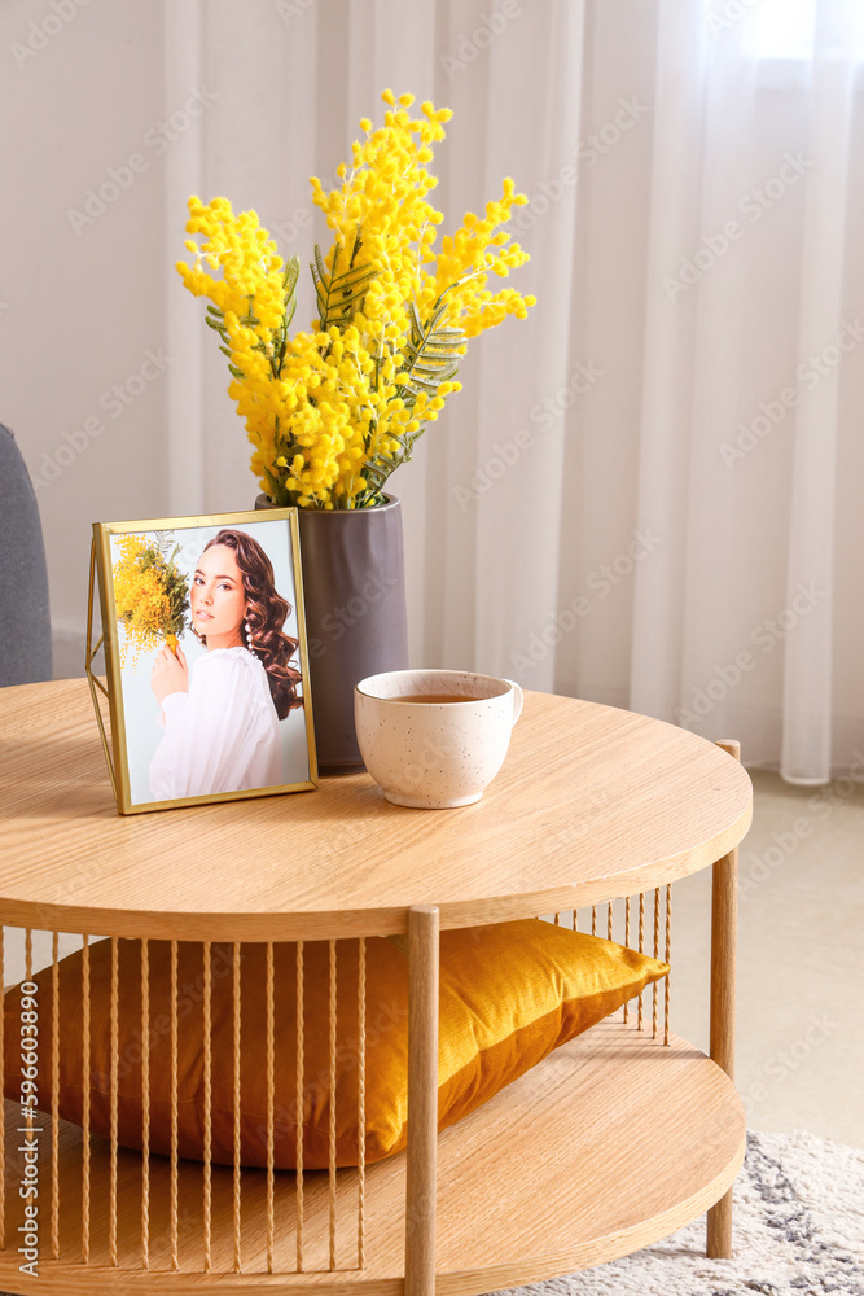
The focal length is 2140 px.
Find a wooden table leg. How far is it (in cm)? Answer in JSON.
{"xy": [726, 1010], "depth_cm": 152.1}
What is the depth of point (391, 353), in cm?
145.3
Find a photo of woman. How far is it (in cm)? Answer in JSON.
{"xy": [207, 657], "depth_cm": 139.8}
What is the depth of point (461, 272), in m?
1.459
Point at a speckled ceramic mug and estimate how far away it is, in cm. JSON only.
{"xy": [434, 734], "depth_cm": 136.0}
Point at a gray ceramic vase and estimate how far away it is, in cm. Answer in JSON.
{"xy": [351, 612], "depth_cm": 146.5}
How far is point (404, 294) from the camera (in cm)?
144.9
